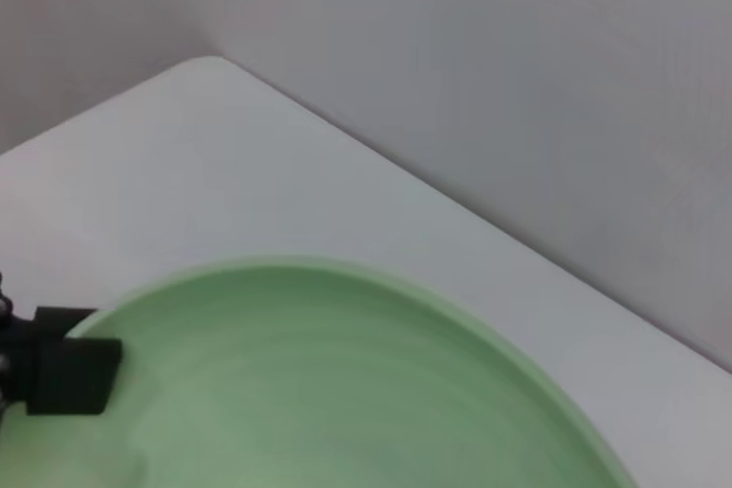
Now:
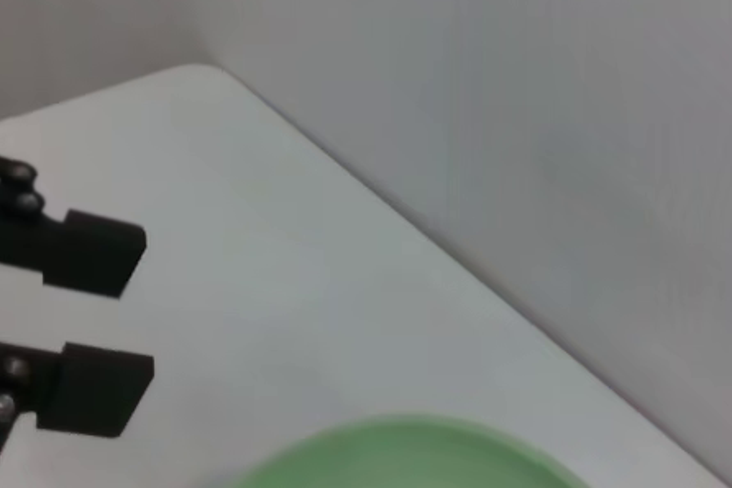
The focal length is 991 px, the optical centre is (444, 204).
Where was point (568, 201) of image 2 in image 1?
[577, 144]
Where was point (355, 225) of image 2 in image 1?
[375, 199]
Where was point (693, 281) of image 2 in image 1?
[713, 208]
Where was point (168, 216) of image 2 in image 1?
[191, 218]
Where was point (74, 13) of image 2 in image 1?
[78, 28]
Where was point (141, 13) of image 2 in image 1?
[140, 18]
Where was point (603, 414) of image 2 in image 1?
[645, 352]
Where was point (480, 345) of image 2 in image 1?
[513, 301]
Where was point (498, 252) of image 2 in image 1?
[518, 204]
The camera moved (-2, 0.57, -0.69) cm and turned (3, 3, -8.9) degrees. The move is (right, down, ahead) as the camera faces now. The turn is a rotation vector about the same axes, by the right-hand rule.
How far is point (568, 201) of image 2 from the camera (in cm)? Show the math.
Same point in image 1: (577, 144)
Lens distortion: small
Without the rotation = (577, 144) rotated by (-3, -3, 8.9) degrees = (528, 213)
Parallax in x = 528 - 568 = -40 px
Pixels from centre = 528 - 444 = 84 px
Depth = (focal length · move right - pixels from centre · move ahead) / parallax = (991 · (-2) - 84 · (-0.69)) / (-40) = (-1982 - (-57.96)) / (-40) = -1924.04 / (-40) = 48.1 cm
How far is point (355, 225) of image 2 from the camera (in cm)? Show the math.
Same point in image 1: (375, 199)
Lens distortion: small
Without the rotation = (375, 199) rotated by (-3, -3, 8.9) degrees = (320, 236)
Parallax in x = 320 - 355 = -35 px
Pixels from centre = 320 - 444 = -124 px
Depth = (focal length · move right - pixels from centre · move ahead) / parallax = (991 · (-2) - (-124) · (-0.69)) / (-35) = (-1982 - 85.56) / (-35) = -2067.56 / (-35) = 59.1 cm
